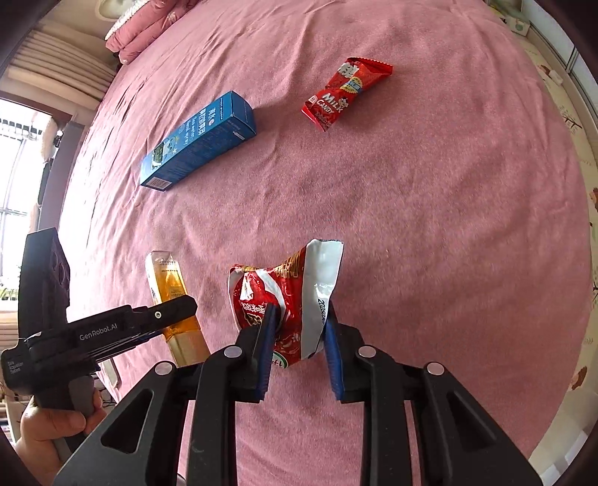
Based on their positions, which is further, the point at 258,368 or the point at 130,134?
the point at 130,134

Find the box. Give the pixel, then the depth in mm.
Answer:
(198, 140), 215 mm

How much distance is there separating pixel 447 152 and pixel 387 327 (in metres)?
0.155

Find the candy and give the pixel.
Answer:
(346, 94)

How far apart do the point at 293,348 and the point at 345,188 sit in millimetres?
133

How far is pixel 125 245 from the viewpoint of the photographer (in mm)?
333

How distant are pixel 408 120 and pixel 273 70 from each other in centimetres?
19.4

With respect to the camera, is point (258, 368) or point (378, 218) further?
point (378, 218)

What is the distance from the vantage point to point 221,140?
0.225 m

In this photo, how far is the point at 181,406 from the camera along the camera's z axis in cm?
6.1

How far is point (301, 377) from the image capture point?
0.596 ft

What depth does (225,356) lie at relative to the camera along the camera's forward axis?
0.074 meters

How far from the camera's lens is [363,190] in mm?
180

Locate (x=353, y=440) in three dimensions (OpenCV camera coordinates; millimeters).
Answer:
(52, 173, 153)

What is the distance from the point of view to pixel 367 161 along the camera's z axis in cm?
17.9

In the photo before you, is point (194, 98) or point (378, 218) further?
point (194, 98)

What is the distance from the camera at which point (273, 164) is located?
0.216 m

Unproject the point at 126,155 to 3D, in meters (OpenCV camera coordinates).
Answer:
(-0.397, -0.222, 0.391)

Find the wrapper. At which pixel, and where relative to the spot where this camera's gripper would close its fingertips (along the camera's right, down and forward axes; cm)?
[288,295], offset (-0.6, -1.4, -1.6)

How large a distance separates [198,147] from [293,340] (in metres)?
0.229
